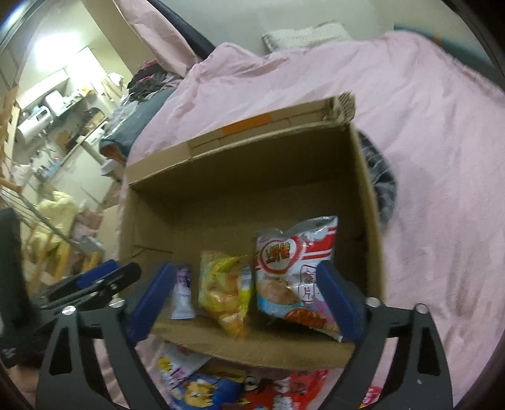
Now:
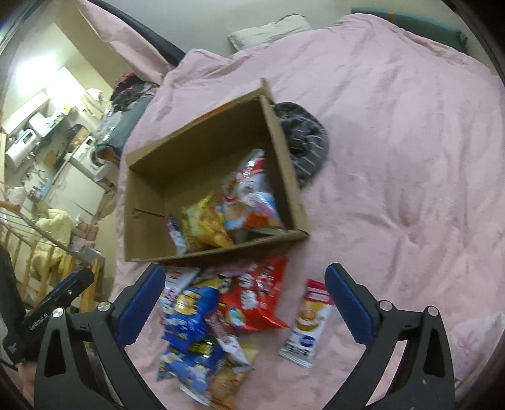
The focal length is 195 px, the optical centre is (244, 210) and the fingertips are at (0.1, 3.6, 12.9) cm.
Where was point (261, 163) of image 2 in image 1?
[332, 238]
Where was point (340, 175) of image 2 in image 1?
[408, 245]
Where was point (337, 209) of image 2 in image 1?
[400, 292]
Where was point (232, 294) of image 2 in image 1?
[261, 395]
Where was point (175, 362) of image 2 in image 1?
out of view
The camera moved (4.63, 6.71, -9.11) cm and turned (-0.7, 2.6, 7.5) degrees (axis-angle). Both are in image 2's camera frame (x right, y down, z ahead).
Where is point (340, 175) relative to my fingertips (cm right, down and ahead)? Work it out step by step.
Same point in image 1: (408, 245)
Lens distortion: too large to triangulate
Depth by eye: about 27.1 cm
Right of the camera: about 14.8 cm
Down from the camera: about -5.3 cm
Offset = (right, down, depth) - fingertips = (14.8, -5.3, 27.1) - (0.1, 3.6, 12.9) = (14.7, -8.9, 14.2) cm
Between the fingers? no
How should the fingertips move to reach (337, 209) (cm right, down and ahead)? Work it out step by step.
Same point in image 1: (400, 292)
Lens distortion: too large to triangulate
Depth by eye: about 24.8 cm
Right of the camera: about 12.8 cm
Down from the camera: about -0.1 cm
Offset = (right, down, depth) - fingertips = (12.8, -0.1, 24.8) - (0.1, 3.6, 12.9) = (12.7, -3.7, 11.9) cm
Between the fingers? no
